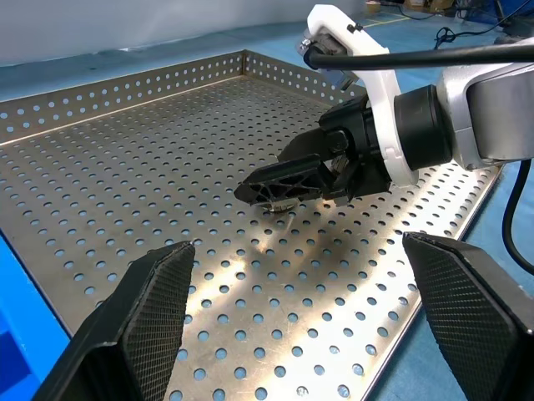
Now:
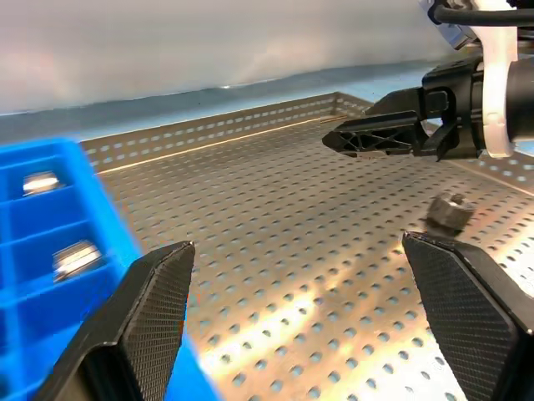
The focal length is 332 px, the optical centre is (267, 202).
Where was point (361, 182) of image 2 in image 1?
[271, 141]
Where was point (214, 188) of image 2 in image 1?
[114, 159]
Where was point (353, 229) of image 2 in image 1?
hidden
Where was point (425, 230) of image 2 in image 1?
hidden
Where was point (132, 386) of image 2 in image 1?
on the gripper
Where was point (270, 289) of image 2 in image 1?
hidden
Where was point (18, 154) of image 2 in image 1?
out of view
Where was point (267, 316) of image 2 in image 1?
hidden
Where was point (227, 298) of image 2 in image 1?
hidden
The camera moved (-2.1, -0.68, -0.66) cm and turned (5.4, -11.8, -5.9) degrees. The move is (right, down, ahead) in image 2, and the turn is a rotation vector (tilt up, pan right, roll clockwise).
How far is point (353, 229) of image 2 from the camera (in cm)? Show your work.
Match in image 1: hidden, so can't triangulate
Estimated depth ~ 30.2 cm
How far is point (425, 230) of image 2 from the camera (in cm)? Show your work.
Match in image 1: hidden, so can't triangulate
Estimated depth ~ 30.7 cm
